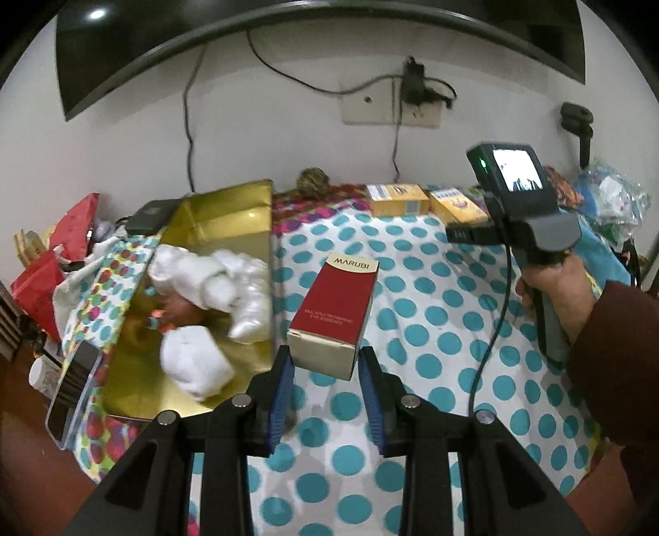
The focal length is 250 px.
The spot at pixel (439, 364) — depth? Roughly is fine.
Its depth is about 20cm.
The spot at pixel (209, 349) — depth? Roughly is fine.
Its depth is about 17cm.
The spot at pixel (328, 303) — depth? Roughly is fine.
Its depth is about 11cm.
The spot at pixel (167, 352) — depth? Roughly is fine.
Its depth is about 17cm.
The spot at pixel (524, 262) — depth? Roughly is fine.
Its depth is about 18cm.
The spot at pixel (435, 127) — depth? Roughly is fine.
Its depth is about 35cm.
